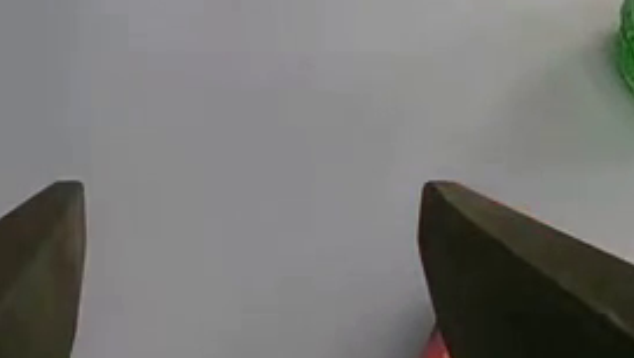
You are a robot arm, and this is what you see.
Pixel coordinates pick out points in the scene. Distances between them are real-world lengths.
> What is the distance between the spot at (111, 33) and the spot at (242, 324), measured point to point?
They're about 0.134 metres apart.
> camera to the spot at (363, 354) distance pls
Its depth is about 0.285 metres.
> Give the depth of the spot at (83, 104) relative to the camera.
Close to 0.302 metres.
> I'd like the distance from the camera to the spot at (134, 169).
The camera is 0.296 metres from the spot at (134, 169).
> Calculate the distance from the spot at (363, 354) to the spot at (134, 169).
My estimate is 0.110 metres.
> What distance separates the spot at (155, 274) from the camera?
0.283 metres.
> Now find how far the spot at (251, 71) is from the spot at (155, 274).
Close to 0.095 metres.
